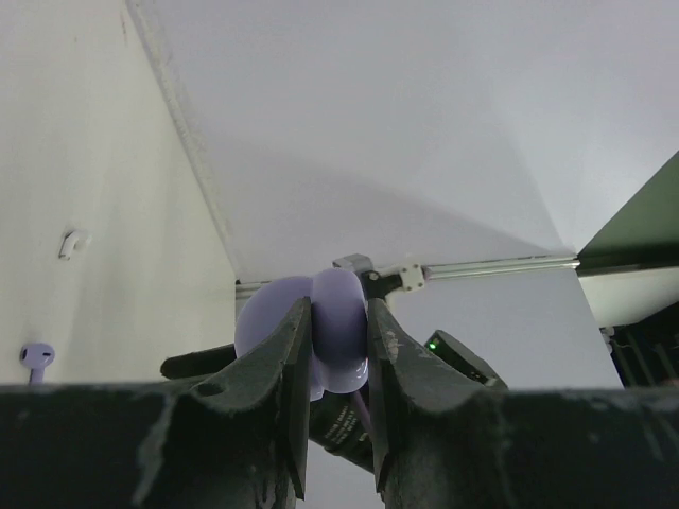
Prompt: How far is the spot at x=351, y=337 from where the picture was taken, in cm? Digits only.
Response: 14.1

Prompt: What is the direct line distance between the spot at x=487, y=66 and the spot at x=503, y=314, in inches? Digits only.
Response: 26.0

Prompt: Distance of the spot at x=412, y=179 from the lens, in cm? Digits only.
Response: 79.6

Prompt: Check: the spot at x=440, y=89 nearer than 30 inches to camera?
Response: yes

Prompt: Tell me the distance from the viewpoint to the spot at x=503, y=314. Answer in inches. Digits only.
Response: 41.7

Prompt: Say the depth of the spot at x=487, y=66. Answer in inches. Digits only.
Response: 23.5

